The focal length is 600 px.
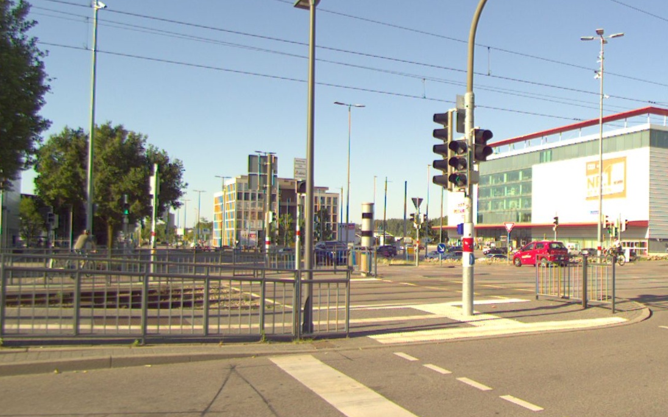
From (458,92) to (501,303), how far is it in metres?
3.94

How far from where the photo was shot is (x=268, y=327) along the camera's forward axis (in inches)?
316

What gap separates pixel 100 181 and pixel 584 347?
48247mm

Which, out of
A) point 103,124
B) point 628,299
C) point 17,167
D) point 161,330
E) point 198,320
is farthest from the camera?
point 103,124

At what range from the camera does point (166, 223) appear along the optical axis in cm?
3444

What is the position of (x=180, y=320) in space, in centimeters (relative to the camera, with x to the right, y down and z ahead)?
(-218, 156, 897)

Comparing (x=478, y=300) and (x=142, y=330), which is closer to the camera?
(x=142, y=330)

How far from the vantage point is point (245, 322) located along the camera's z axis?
901 centimetres

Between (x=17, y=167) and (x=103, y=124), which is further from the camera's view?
(x=103, y=124)

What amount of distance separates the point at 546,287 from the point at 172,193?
45747mm

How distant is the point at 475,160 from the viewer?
10261 mm

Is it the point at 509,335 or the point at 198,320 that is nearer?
the point at 509,335

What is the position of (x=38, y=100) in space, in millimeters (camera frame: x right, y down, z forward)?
(-15892, -5642, 35116)

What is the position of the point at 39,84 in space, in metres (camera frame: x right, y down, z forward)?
(-15.58, -6.36, 34.52)

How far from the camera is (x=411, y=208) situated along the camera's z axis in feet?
121

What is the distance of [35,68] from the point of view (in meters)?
34.8

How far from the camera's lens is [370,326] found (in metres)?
8.76

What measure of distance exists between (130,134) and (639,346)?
5206cm

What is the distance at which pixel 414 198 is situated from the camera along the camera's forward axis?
37.1 m

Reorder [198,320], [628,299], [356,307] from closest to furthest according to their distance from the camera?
[198,320] → [356,307] → [628,299]

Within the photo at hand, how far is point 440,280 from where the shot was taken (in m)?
16.7

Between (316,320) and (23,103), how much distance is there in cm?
3035

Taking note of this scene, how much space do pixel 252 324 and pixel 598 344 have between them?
189 inches
